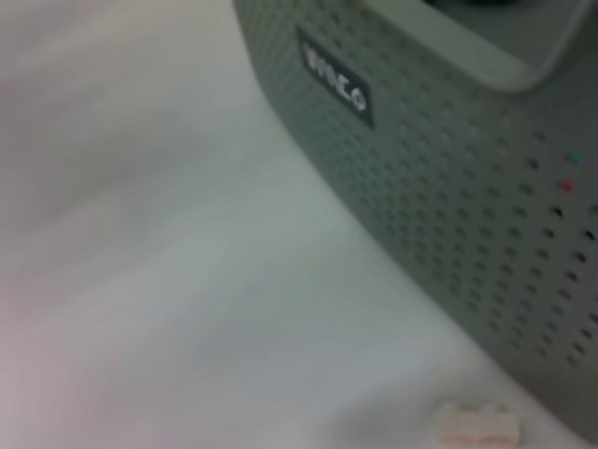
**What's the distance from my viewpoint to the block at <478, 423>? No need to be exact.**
0.23 metres

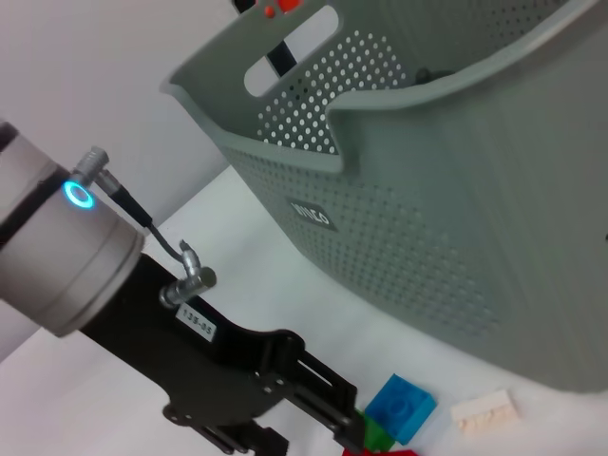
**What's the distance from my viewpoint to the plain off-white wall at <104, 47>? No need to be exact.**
0.69 metres

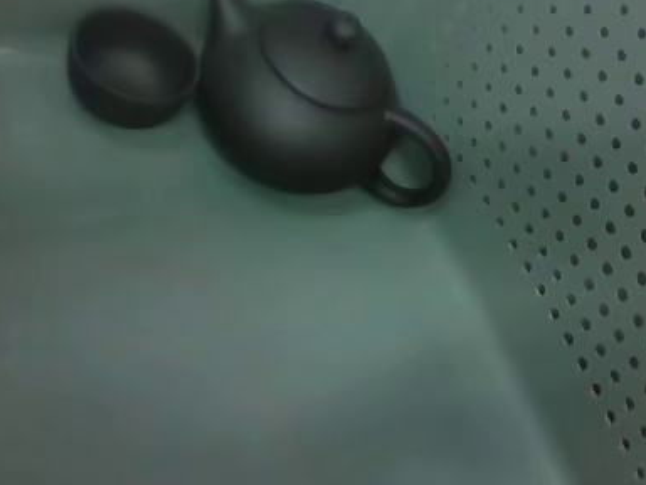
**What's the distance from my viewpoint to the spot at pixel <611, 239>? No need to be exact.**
0.34 metres

